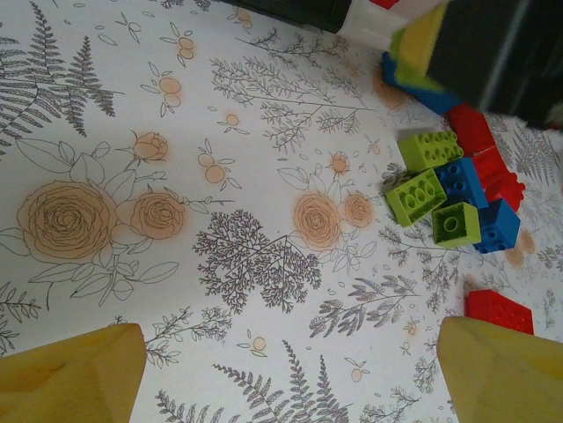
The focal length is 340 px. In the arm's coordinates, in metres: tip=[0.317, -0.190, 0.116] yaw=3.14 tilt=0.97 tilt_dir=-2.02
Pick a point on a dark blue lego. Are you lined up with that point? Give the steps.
Dark blue lego: pixel (441, 103)
Going straight down, the gripper lands at: (187, 344)
Gap right in the picture ~ 0.234 m
Gap up in the picture ~ 0.230 m
Picture right, in the arm's axes = (cos(yaw), sin(yaw)) = (cos(3.14), sin(3.14)) = (-1.000, 0.002)
Picture up, in the arm's axes = (-sin(yaw), cos(yaw)) = (-0.002, -1.000)
Move = gap right * picture right + gap up * picture up = 0.234 * (-1.000, 0.002) + 0.230 * (-0.002, -1.000) = (-0.234, -0.230) m
New position = tip + move = (0.317, -0.190) + (-0.234, -0.230) = (0.083, -0.420) m
Length of the move = sqrt((-0.234)**2 + (-0.230)**2) = 0.328 m
Lined up (within 0.02 m)? 0.328 >= 0.02, so no
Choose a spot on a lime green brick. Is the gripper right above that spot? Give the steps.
Lime green brick: pixel (456, 220)
Going straight down, the gripper lands at: (187, 344)
Gap right in the picture ~ 0.211 m
Gap up in the picture ~ 0.096 m
Picture right, in the arm's axes = (cos(yaw), sin(yaw)) = (cos(3.14), sin(3.14)) = (-1.000, 0.002)
Picture up, in the arm's axes = (-sin(yaw), cos(yaw)) = (-0.002, -1.000)
Move = gap right * picture right + gap up * picture up = 0.211 * (-1.000, 0.002) + 0.096 * (-0.002, -1.000) = (-0.211, -0.096) m
New position = tip + move = (0.317, -0.190) + (-0.211, -0.096) = (0.106, -0.286) m
Length of the move = sqrt((-0.211)**2 + (-0.096)**2) = 0.232 m
Lined up (within 0.02 m)? 0.232 >= 0.02, so no
